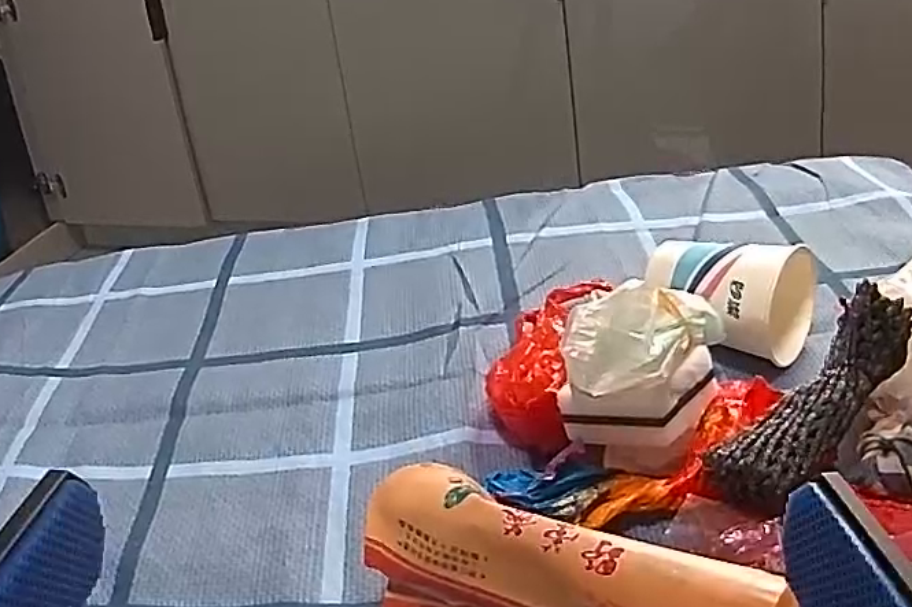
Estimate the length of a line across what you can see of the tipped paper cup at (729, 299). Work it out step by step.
Real size ≈ 5.6 cm
Opposite edges: (728, 348), (732, 245)
Apparent size = √((732 − 728)² + (348 − 245)²) = 103 px
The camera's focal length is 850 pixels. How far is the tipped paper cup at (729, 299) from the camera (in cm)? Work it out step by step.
Depth = focal length × real size ÷ apparent size = 850 × 5.6 ÷ 103 = 46.2 cm
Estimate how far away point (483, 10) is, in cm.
139.8
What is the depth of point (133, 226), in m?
1.897
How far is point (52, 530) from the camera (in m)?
0.095
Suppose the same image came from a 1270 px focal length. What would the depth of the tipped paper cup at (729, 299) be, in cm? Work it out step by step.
Depth = focal length × real size ÷ apparent size = 1270 × 5.6 ÷ 103 = 69.0 cm
